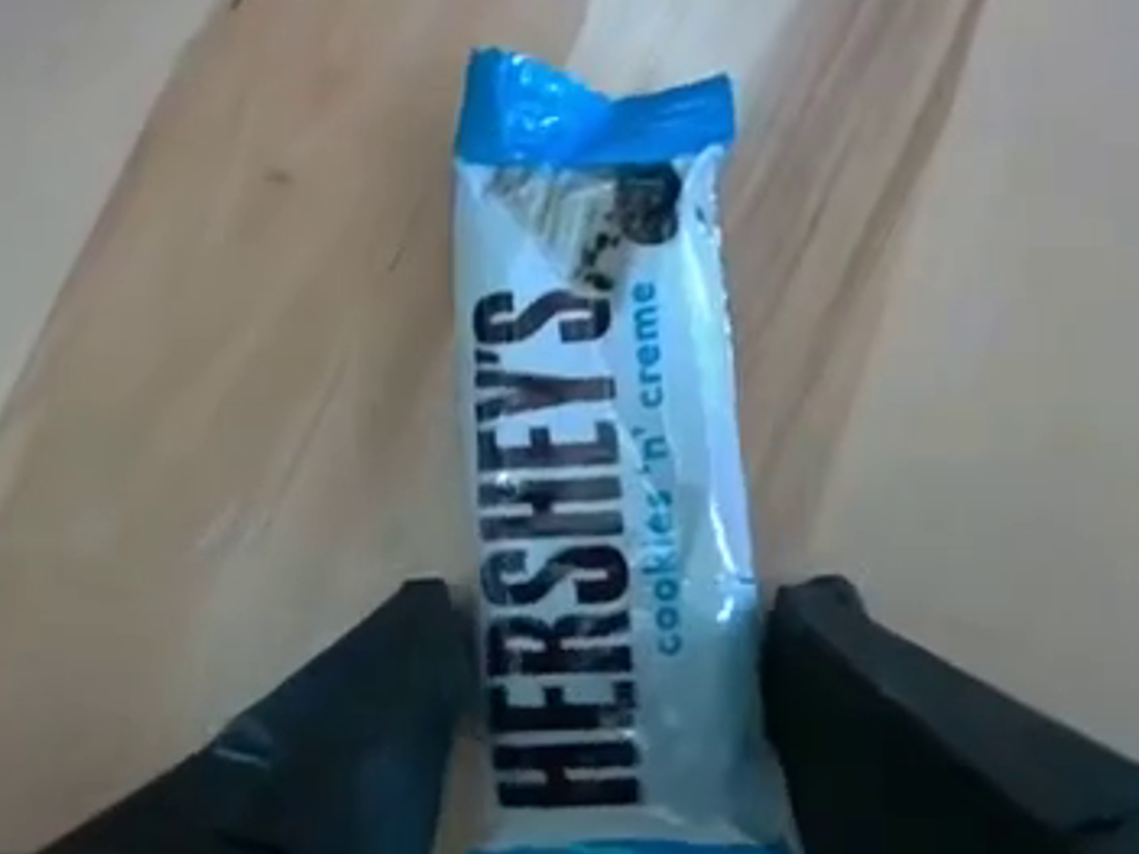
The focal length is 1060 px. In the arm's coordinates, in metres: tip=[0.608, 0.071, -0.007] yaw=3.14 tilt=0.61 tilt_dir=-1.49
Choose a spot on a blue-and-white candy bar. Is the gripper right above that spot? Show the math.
Blue-and-white candy bar: at (608, 501)
Going straight down, the gripper lands at: (629, 639)
Error right in the image ≈ -0.002 m
Error up in the image ≈ 0.010 m
Image right, in the arm's axes = (cos(yaw), sin(yaw)) = (cos(3.14), sin(3.14)) = (-1.000, 0.002)
Image up, in the arm's axes = (-sin(yaw), cos(yaw)) = (-0.002, -1.000)
Move = error right * image right + error up * image up = -0.002 * (-1.000, 0.002) + 0.010 * (-0.002, -1.000) = (0.002, -0.010) m
Target = tip + move = (0.608, 0.071) + (0.002, -0.010) = (0.610, 0.061) m
Distance to move = sqrt(0.002^2 + (-0.010)^2) = 0.010 m
Lined up (within 0.02 m)? 0.010 < 0.02, so yes
